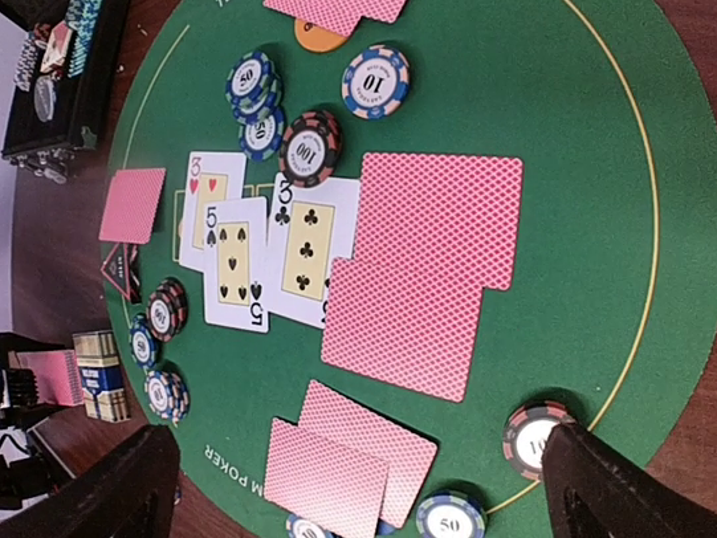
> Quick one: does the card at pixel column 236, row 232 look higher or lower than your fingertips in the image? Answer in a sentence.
In the image, the card at pixel column 236, row 232 appears higher than the fingertips.
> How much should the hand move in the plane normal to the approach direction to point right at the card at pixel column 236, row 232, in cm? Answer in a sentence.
It's 8.2 centimeters left and 4.0 centimeters down in the gripper's frame.
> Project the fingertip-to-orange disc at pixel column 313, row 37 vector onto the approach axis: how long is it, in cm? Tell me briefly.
Roughly 22.8 centimeters.
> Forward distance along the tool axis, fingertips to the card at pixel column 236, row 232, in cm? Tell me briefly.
20.6 centimeters in the pointing direction.
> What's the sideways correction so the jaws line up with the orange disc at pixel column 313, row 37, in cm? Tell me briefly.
2.8 centimeters left, roughly.
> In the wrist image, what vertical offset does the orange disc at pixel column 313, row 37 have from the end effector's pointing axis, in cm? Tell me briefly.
Around 8.5 centimeters up, I think.
